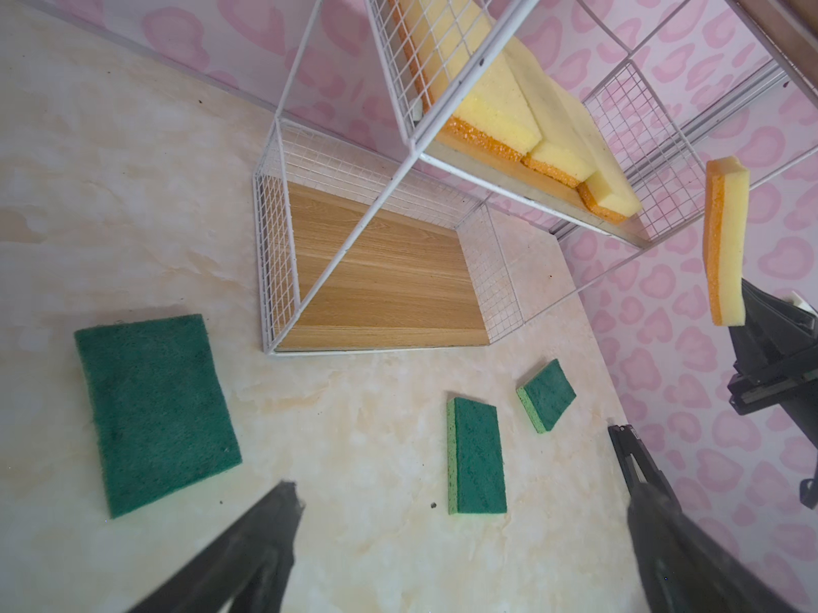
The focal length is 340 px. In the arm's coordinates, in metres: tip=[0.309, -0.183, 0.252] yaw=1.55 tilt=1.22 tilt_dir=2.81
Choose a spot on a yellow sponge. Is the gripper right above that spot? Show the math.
Yellow sponge: pixel (726, 175)
Going straight down, the gripper lands at: (232, 554)
Gap right in the image ≈ 0.167 m
Gap up in the image ≈ 0.196 m
Image right, in the arm's axes = (cos(yaw), sin(yaw)) = (cos(1.55), sin(1.55)) = (0.021, 1.000)
Image up, in the arm's axes = (-sin(yaw), cos(yaw)) = (-1.000, 0.021)
Move = gap right · image right + gap up · image up = 0.167 · (0.021, 1.000) + 0.196 · (-1.000, 0.021) = (-0.192, 0.171) m
Target = tip + move = (0.309, -0.183) + (-0.192, 0.171) = (0.117, -0.012) m
Length of the move = √((-0.192)² + 0.171²) = 0.257 m
Lined up (within 0.02 m)? 0.257 ≥ 0.02, so no
